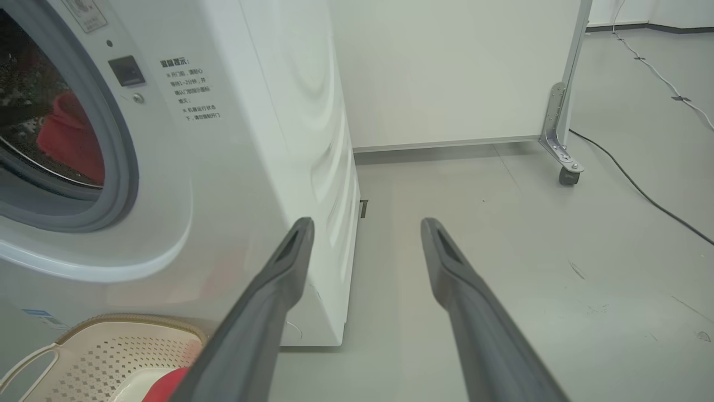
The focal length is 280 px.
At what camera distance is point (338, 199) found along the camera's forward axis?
488mm

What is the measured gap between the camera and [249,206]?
250 millimetres

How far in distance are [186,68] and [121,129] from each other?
10.2cm

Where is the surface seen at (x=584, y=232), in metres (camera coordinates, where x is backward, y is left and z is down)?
(-0.557, -0.475, 0.019)

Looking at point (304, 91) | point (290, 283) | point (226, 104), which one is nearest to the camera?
point (290, 283)

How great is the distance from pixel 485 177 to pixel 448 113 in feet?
0.672

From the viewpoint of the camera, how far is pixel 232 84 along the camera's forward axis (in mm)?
186

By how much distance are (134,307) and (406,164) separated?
75.8 centimetres

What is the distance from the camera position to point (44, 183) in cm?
34.1

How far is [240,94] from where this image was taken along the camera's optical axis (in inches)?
7.57

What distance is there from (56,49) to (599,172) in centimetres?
100.6

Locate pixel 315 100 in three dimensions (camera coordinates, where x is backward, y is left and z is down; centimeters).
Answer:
(-38.3, 5.6, -17.2)

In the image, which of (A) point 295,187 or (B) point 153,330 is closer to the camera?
(A) point 295,187

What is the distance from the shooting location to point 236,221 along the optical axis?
0.862 feet

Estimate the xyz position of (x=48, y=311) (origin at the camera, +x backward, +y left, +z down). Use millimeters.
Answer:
(-423, 496, 143)

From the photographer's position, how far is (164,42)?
0.169m

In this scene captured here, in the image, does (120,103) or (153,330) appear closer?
(120,103)

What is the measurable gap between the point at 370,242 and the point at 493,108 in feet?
1.636

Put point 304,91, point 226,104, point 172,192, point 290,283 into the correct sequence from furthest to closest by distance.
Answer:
point 304,91, point 172,192, point 226,104, point 290,283

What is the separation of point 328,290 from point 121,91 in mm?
297

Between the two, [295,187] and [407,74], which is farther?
[407,74]

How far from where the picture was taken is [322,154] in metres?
0.400

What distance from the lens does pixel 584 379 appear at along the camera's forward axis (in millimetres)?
357
